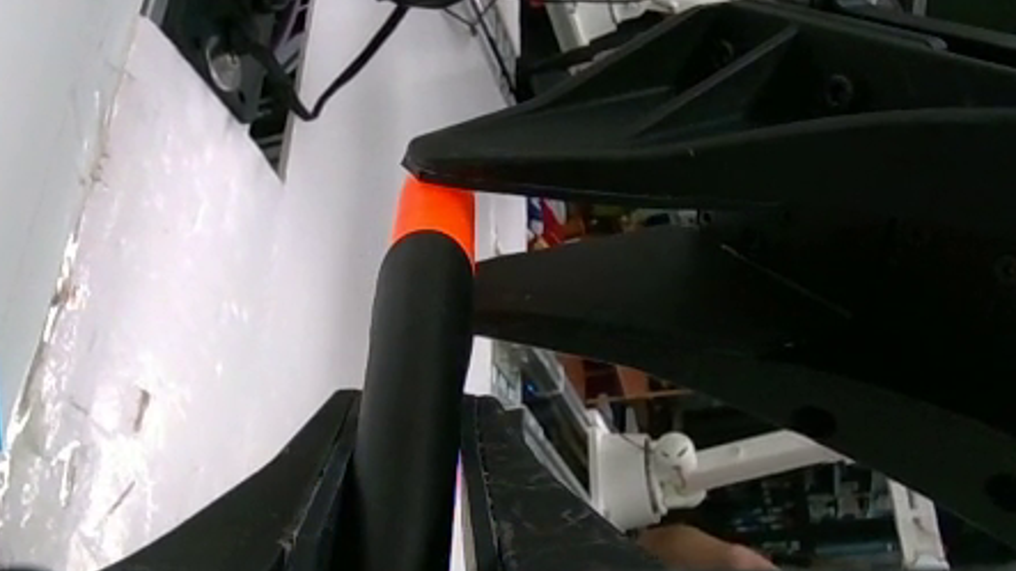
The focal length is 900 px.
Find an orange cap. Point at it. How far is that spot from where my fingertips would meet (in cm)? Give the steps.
Where the fingertips would meet: at (413, 409), depth ≈ 14.9 cm
Orange cap: at (430, 207), depth ≈ 15.7 cm
Forward = object depth - fingertip depth = 15.7 - 14.9 = 0.8 cm
Right of the fingertips ≈ 0.3 cm
Down from the fingertips ≈ -3.4 cm
Straight-line distance = √(forward² + right² + down²) = √(0.8² + 0.3² + (-3.4)²) = 3.5 cm
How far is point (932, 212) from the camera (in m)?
0.14
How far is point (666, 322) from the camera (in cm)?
17.0
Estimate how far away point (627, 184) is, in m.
0.15
